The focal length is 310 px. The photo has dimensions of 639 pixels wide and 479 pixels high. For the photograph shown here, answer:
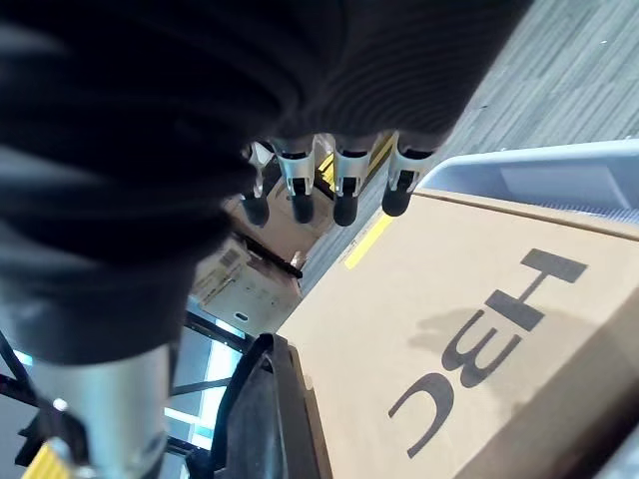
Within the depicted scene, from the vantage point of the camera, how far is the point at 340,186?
159 mm

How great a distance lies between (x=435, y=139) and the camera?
4.06 inches

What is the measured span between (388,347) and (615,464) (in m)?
0.156

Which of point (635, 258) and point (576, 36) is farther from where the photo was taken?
point (576, 36)

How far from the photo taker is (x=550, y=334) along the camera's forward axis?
0.188m

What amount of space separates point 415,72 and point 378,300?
0.288 meters

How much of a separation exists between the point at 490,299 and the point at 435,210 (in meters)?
0.145

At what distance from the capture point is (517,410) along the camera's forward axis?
0.182m

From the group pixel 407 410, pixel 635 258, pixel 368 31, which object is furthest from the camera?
pixel 407 410

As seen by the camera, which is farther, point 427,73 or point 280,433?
point 280,433

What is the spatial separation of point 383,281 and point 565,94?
45.37 inches

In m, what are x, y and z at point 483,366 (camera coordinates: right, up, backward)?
(0.119, -0.075, -0.210)

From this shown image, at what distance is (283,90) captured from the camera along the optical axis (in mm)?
67

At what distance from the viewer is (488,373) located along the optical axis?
0.671 ft

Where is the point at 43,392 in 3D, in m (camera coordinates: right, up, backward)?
(-0.067, -0.035, -0.080)

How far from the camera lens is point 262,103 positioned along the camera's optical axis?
0.064 m

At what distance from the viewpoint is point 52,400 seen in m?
0.081
